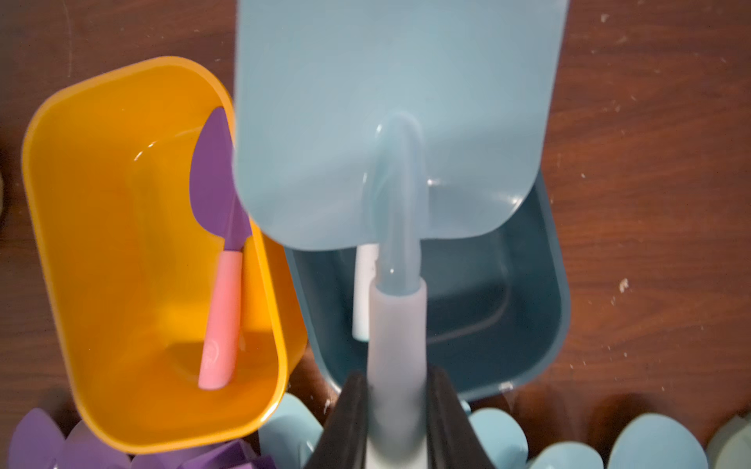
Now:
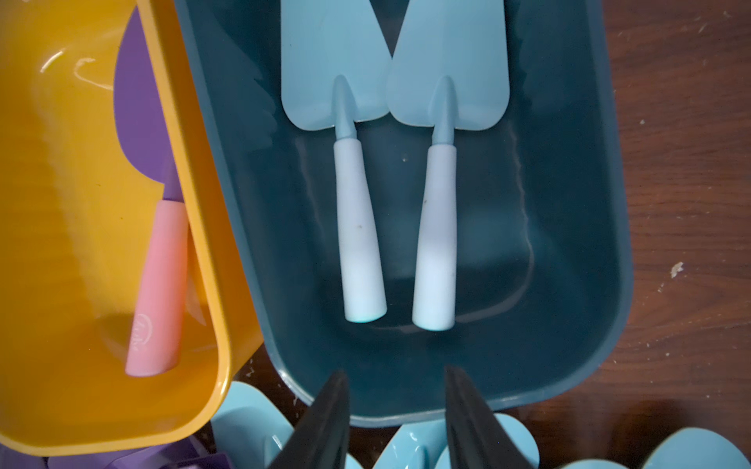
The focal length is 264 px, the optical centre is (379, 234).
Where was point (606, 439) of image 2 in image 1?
[584, 429]
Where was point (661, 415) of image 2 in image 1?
[627, 406]
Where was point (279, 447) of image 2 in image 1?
[312, 451]
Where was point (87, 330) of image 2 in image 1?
[157, 356]
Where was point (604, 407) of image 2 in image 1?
[580, 402]
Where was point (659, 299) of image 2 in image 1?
[613, 310]
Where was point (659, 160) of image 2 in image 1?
[599, 203]
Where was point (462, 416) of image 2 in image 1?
on the gripper
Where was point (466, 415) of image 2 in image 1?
on the gripper
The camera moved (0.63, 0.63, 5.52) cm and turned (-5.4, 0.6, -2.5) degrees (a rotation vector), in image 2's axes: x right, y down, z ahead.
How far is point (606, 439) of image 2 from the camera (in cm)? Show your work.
In image 1: (584, 429)
Lens distortion: small, but non-square pixels can throw off triangulation
Depth ≈ 18.5 cm
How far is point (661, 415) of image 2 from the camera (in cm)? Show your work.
In image 1: (627, 406)
Lens distortion: small, but non-square pixels can throw off triangulation
Depth ≈ 18.2 cm
